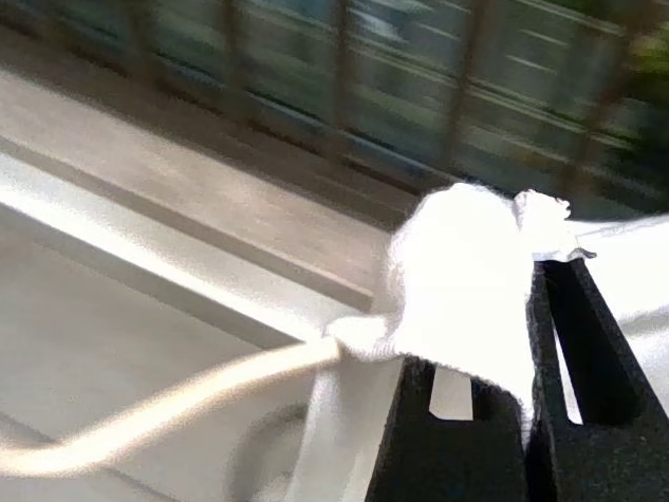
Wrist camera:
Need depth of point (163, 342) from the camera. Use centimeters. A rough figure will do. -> Close to 107 centimeters.
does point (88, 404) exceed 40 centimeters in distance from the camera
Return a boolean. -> True
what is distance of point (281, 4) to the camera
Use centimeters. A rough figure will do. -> It's roughly 72 centimeters from the lens.
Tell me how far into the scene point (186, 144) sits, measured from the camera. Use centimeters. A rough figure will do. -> The depth is 92 centimeters.
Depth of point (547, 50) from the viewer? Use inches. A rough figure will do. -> I'd say 24 inches.
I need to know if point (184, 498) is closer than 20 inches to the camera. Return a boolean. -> False
